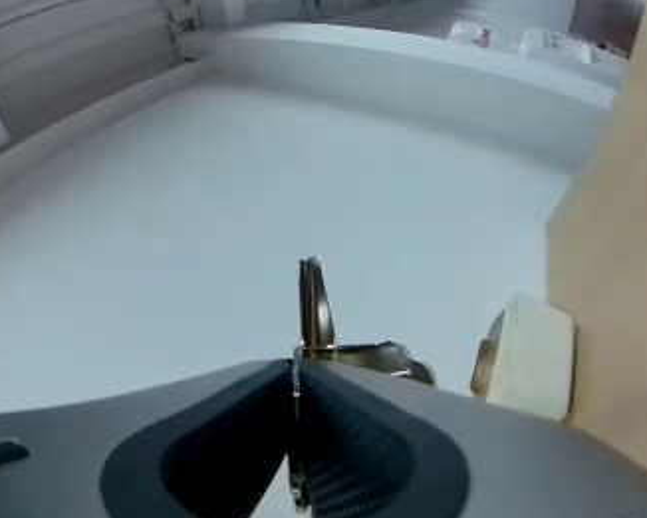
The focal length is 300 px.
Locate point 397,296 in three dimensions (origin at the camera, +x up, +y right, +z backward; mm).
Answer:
(-77, 149, -605)

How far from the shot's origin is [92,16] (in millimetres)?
900

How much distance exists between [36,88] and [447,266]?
1.741m

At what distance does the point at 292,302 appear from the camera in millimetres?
583

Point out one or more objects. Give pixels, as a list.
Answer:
- cream container [526,358]

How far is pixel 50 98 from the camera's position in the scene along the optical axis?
3.076 ft

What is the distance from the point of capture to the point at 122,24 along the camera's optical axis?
104.3cm

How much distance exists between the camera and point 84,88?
1.054 meters

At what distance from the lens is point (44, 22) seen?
29.03 inches

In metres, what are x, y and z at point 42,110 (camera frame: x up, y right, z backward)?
(0.631, -1.296, -0.931)

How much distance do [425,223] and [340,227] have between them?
21.1 centimetres

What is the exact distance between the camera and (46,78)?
0.879 metres

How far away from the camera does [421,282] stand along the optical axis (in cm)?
62.2
